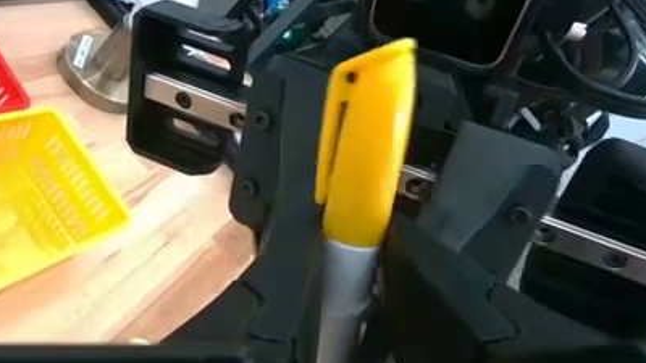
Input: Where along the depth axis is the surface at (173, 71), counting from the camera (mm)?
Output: 181 mm
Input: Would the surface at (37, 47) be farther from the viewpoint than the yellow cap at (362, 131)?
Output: Yes
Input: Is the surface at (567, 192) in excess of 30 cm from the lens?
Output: No
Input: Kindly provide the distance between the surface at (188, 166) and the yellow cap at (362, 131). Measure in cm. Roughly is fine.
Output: 11 cm
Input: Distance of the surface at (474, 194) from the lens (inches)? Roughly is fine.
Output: 5 in
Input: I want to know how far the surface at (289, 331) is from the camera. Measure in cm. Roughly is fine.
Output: 6 cm
